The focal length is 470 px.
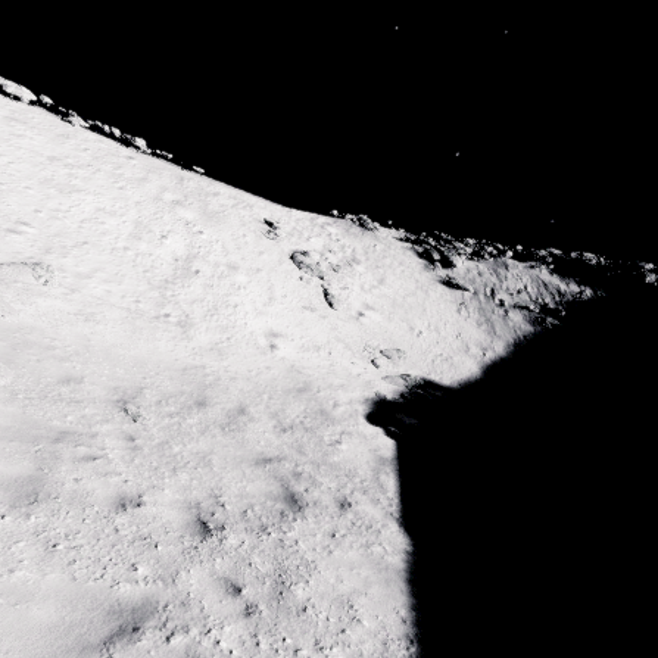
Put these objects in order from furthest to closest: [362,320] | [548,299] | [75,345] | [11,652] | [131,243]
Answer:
[548,299], [362,320], [131,243], [75,345], [11,652]

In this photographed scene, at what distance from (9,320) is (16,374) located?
254 cm

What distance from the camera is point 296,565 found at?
6359 millimetres

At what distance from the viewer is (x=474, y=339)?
94.6ft

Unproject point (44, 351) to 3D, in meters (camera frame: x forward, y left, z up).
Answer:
(10.41, 6.14, -0.50)

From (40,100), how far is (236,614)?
1284 inches

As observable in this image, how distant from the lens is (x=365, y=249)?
3579cm

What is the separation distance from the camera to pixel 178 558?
224 inches

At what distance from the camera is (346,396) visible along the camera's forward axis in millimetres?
16646

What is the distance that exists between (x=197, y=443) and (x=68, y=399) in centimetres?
255

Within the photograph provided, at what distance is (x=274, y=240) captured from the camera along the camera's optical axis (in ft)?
98.3

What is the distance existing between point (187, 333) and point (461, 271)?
26.8 m

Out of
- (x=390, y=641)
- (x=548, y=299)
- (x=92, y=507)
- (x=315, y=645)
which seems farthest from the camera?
(x=548, y=299)

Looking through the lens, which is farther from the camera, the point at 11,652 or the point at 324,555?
the point at 324,555

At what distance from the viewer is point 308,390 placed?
1575cm

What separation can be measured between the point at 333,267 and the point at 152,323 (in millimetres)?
16862

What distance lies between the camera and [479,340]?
28822 millimetres

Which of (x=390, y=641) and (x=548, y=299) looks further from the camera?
(x=548, y=299)

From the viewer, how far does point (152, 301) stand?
1708 centimetres

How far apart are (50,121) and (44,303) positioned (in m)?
18.2

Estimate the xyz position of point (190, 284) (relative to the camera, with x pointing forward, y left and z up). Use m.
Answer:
(20.28, 5.83, 1.83)

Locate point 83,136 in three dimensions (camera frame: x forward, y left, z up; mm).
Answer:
(26950, 13511, 10577)

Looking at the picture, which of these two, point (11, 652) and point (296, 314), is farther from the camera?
point (296, 314)
